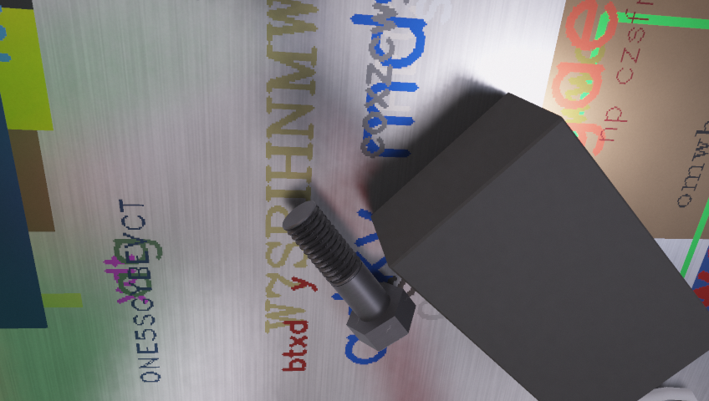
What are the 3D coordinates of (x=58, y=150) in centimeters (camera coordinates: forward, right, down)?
(17.6, -10.6, -1.8)

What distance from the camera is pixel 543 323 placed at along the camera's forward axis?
0.18 m

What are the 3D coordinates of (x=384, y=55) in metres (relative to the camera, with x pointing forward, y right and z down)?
(0.177, 0.011, -0.052)

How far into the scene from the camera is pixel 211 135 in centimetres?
18.1

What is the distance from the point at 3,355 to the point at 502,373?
0.23m

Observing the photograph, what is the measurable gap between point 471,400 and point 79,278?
0.630 ft

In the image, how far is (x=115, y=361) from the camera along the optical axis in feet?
0.70

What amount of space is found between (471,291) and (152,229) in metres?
0.12

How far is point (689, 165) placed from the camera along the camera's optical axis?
0.21 meters

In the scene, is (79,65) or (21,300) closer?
(79,65)

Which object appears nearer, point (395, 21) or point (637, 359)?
point (395, 21)

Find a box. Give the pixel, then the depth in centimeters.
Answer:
(543, 261), 17.0 centimeters

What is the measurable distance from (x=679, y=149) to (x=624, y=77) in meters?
0.04

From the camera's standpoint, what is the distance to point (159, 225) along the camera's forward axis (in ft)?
0.63

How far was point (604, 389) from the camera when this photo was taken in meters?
0.20

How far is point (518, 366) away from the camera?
188 mm

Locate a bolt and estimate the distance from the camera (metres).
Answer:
[351, 279], 0.189 metres

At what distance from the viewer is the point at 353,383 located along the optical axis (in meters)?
0.24
